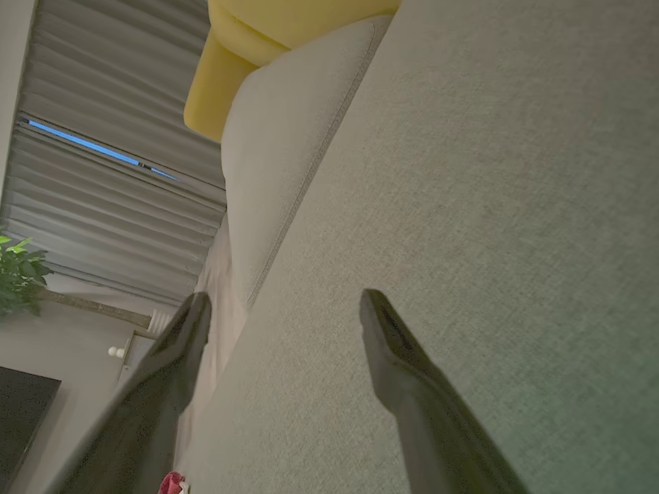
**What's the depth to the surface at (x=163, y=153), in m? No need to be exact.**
From the lens, the surface at (x=163, y=153) is about 3.45 m away.

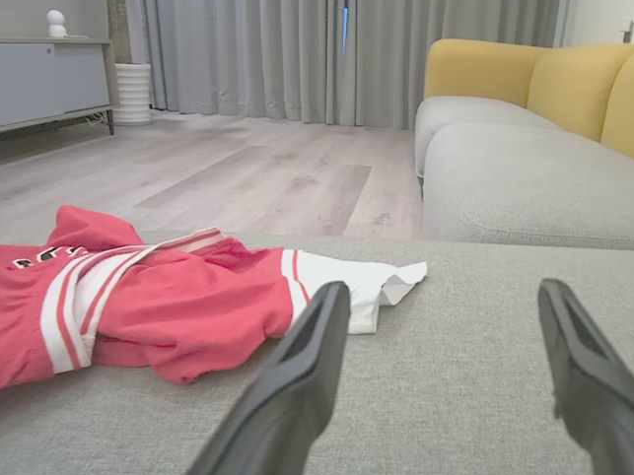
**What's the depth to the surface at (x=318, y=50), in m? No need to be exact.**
From the lens, the surface at (x=318, y=50) is about 3.70 m away.

